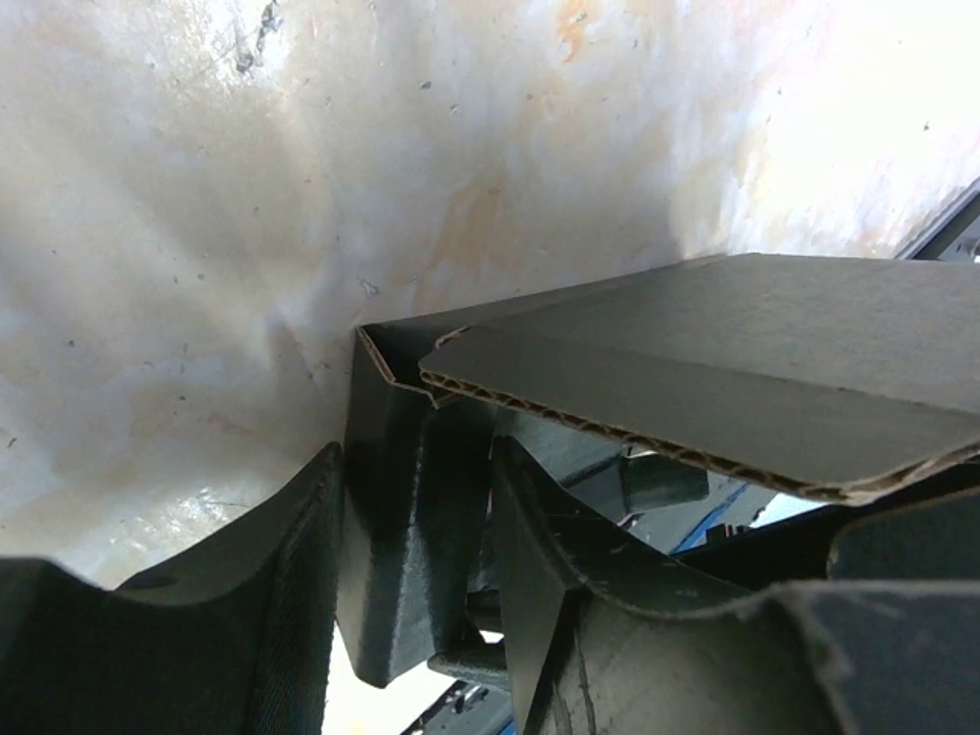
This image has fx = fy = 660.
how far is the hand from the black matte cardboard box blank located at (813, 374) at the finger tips 7.9 centimeters in a straight line.
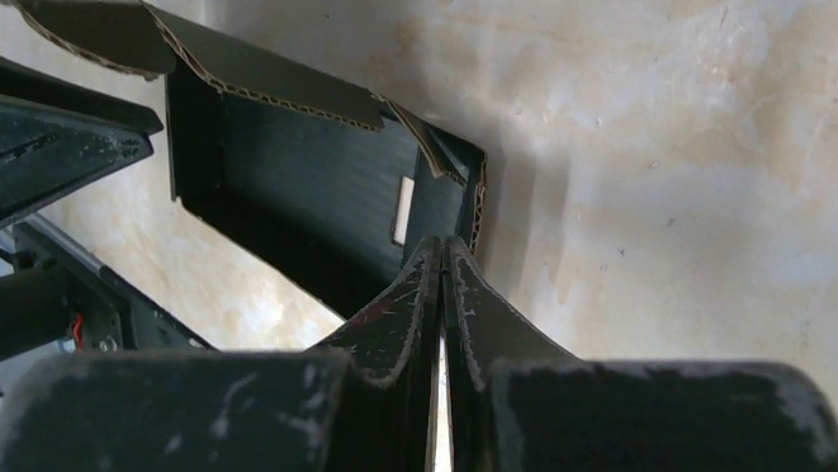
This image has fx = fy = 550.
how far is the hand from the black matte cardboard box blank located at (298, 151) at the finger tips 11.9 centimeters in a straight line.
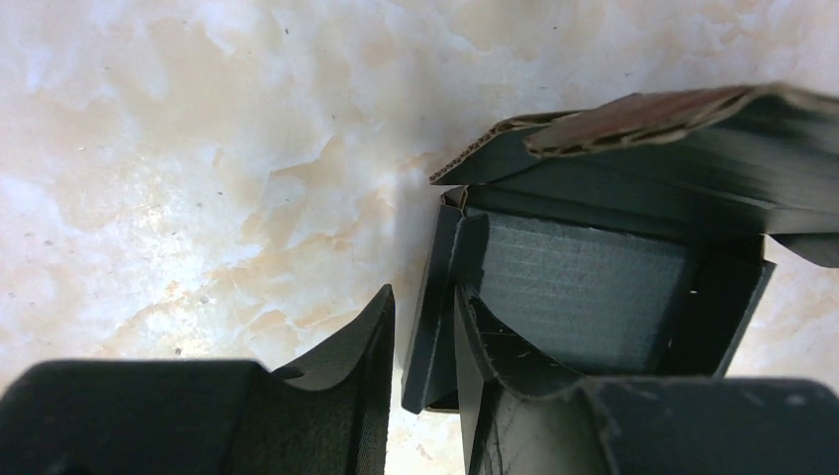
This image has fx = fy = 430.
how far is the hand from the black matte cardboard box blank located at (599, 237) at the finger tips 7.6 centimeters in a straight line.
